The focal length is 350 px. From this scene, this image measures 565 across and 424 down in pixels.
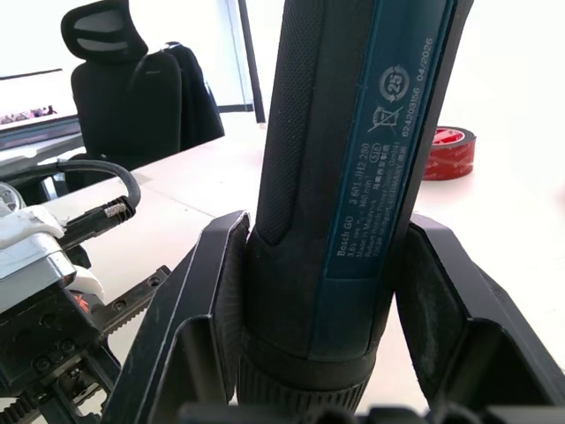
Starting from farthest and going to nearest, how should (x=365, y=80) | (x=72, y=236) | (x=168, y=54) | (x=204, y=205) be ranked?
(x=168, y=54) → (x=204, y=205) → (x=72, y=236) → (x=365, y=80)

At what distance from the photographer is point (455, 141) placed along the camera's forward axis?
0.431 m

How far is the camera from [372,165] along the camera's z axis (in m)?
0.065

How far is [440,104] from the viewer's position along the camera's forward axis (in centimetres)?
6.5

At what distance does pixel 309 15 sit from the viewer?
62mm

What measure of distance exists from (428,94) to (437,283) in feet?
0.115

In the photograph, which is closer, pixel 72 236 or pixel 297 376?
pixel 297 376

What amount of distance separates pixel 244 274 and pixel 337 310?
2.3 centimetres

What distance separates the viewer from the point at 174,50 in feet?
3.184

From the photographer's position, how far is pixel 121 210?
150mm

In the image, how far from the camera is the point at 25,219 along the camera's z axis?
0.118m

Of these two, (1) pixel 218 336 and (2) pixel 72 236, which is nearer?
(1) pixel 218 336

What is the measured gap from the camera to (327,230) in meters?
0.068

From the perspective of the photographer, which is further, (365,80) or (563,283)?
(563,283)

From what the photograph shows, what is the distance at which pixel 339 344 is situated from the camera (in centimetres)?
7.8

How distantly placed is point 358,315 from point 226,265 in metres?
0.032

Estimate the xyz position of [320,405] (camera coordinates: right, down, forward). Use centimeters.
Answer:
(0.9, 4.7, 8.2)

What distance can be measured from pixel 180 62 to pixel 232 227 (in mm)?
1041

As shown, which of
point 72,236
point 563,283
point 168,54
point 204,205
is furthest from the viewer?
point 168,54

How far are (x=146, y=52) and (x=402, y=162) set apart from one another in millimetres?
1089

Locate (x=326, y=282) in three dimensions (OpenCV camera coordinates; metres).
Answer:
(0.009, 0.015, 0.072)

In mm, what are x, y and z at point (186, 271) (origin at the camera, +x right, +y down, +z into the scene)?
(-18, 12, 66)
